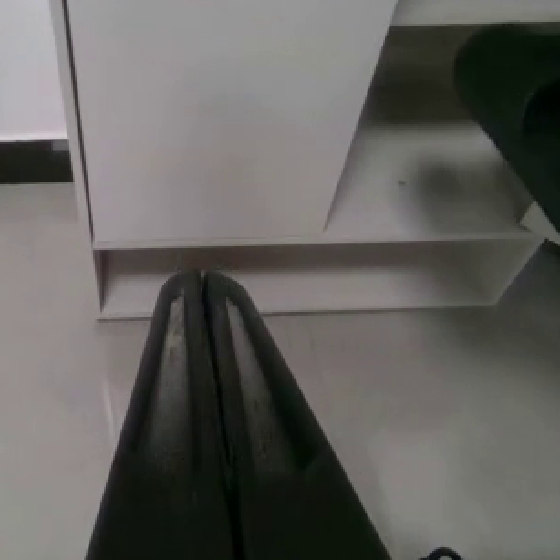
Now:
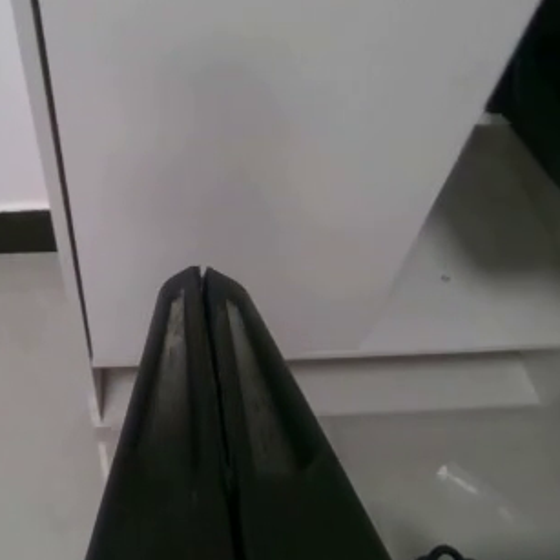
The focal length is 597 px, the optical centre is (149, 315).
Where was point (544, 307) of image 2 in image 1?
[479, 204]
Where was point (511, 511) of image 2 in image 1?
[457, 386]
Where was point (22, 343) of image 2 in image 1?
[33, 254]
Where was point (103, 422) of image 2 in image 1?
[103, 313]
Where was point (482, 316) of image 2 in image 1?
[426, 211]
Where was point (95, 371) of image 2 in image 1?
[96, 254]
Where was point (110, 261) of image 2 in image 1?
[113, 136]
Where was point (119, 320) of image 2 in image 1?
[120, 197]
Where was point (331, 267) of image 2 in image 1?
[292, 147]
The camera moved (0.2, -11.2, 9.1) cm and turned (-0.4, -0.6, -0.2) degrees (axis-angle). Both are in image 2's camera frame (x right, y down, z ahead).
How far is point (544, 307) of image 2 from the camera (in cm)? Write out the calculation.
Match in image 1: (479, 204)
Lens distortion: too large to triangulate
Estimated depth ≈ 51.9 cm
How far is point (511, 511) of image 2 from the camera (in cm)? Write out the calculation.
Match in image 1: (457, 386)
Lens distortion: too large to triangulate
Estimated depth ≈ 56.1 cm
